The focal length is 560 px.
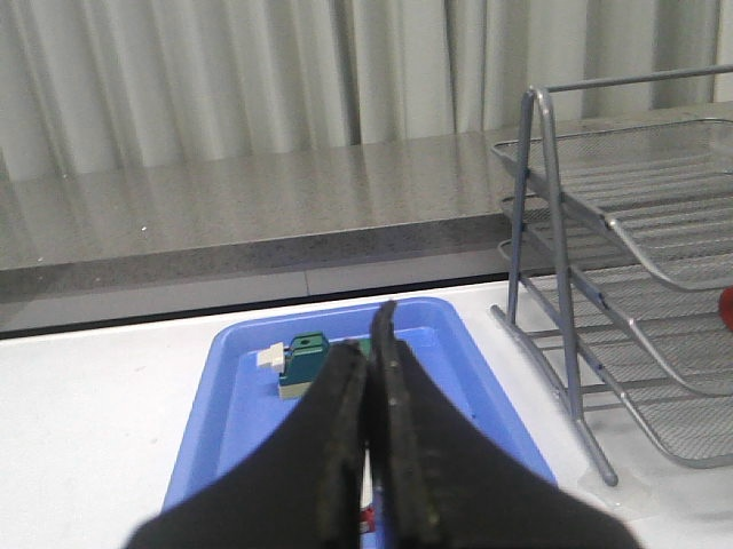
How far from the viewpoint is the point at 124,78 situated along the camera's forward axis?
1.248 meters

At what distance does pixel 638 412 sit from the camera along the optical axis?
0.374 metres

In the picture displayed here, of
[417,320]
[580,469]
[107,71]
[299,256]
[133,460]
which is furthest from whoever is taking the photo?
[107,71]

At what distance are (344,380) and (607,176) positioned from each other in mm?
532

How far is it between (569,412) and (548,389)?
62 mm

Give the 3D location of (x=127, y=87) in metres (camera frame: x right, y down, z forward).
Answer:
(-0.530, -0.358, 1.251)

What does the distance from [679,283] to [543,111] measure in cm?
16.3

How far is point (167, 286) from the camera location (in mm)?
715

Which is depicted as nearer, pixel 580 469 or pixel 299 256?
pixel 580 469

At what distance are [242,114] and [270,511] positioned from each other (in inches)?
53.76

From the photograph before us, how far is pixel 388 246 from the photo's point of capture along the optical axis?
2.356 ft

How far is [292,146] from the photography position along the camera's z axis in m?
1.350

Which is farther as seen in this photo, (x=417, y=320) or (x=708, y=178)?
(x=417, y=320)

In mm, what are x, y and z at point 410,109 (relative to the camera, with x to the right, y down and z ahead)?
(102, -329, 1323)

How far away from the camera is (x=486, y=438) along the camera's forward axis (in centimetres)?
8.1

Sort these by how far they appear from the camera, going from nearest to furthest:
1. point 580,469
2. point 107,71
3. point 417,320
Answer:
point 580,469 < point 417,320 < point 107,71

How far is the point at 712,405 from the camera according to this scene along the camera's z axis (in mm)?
447

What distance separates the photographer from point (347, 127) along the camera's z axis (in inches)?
52.59

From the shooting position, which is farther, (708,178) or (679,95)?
(679,95)

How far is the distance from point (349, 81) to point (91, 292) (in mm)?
820

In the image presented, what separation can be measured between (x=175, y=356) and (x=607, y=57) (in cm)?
122.8

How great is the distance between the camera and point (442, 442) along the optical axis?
78 mm

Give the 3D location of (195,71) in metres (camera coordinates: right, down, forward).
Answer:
(-0.387, -0.400, 1.270)
